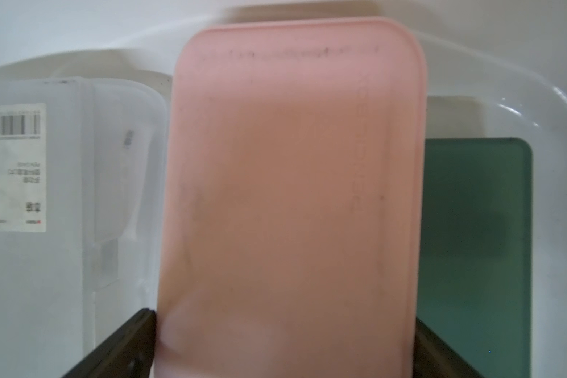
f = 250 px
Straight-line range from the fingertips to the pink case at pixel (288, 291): 20 mm.
